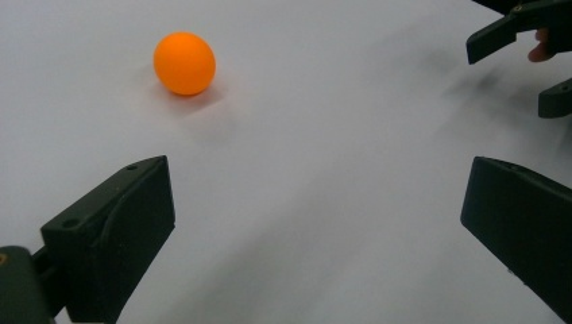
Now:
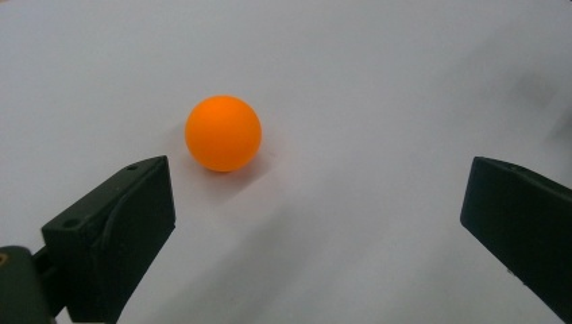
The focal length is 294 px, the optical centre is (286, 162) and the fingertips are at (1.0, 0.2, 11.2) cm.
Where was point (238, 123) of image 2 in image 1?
[197, 55]
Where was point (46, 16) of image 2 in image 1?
out of view
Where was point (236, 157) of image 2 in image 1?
[196, 82]
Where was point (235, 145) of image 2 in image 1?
[194, 69]
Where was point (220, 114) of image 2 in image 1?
[182, 45]
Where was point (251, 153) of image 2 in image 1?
[208, 80]
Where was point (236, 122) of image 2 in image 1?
[195, 54]
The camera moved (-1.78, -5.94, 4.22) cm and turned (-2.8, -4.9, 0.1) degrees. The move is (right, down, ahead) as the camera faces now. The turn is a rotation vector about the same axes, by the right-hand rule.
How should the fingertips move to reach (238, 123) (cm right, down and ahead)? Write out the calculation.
Match in image 1: (197, 55)
Lens distortion: small
Without the rotation = (197, 55) rotated by (2.8, 4.9, -0.1) degrees = (222, 41)
Shift in y = 41 − 123 = -82 px
Pixels from centre = 41 − 162 = -121 px
Depth = (focal length × move down − pixels from centre × move ahead) / shift = (294 × (-5.94) − (-121) × 4.22) / (-82) = (-1746.36 − (-510.62)) / (-82) = -1235.74 / (-82) = 15.1 cm
Right of the camera = (x − centre x) × depth / focal length = (238 − 286) × 15.1 / 294 = -2.5 cm
Down from the camera = (y − centre y) × depth / focal length = (123 − 162) × 15.1 / 294 = -2.0 cm
Offset = (right, down, depth) − fingertips = (-2.5, -2.0, 15.1) − (1.0, 0.2, 11.2) = (-3.5, -2.2, 3.9) cm
Would the fingertips close on that exact spot? no
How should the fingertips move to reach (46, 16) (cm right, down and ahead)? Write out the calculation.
Match in image 1: out of view, so can't triangulate
Depth ≈ 23.3 cm
Right of the camera ≈ -19.2 cm
Down from the camera ≈ -11.6 cm
Offset = (right, down, depth) − fingertips = (-19.2, -11.6, 23.3) − (1.0, 0.2, 11.2) = (-20.2, -11.8, 12.1) cm
Would the fingertips close on that exact spot? no
